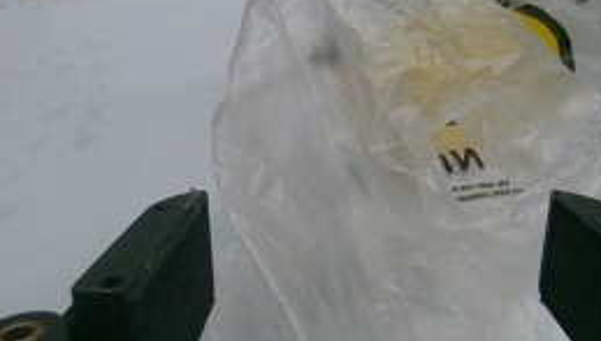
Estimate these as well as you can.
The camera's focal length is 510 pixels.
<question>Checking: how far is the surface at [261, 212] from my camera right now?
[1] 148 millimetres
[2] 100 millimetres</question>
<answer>[1] 148 millimetres</answer>
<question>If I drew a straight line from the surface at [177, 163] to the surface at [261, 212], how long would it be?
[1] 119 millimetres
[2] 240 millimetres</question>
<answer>[1] 119 millimetres</answer>
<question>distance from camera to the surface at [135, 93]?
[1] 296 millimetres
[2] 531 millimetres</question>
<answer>[1] 296 millimetres</answer>
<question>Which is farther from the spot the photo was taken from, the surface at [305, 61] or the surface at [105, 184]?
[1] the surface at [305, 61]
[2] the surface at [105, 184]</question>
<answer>[2] the surface at [105, 184]</answer>
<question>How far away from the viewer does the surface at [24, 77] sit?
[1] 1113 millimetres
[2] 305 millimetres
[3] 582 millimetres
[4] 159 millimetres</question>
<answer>[2] 305 millimetres</answer>
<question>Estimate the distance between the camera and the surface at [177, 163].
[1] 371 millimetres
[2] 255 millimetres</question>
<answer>[2] 255 millimetres</answer>
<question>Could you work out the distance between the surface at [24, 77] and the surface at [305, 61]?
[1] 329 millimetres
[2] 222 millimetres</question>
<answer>[2] 222 millimetres</answer>
